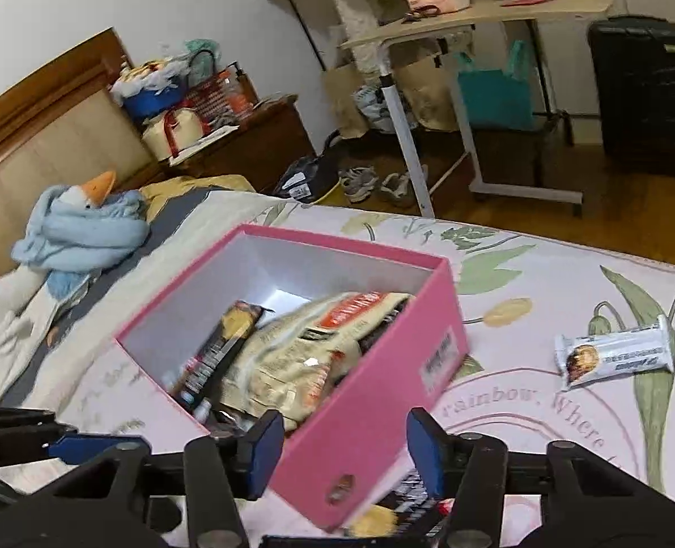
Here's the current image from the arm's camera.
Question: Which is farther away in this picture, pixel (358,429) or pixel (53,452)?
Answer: Pixel (358,429)

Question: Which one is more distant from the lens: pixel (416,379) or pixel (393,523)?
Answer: Pixel (416,379)

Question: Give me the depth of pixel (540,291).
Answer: 38.7 cm

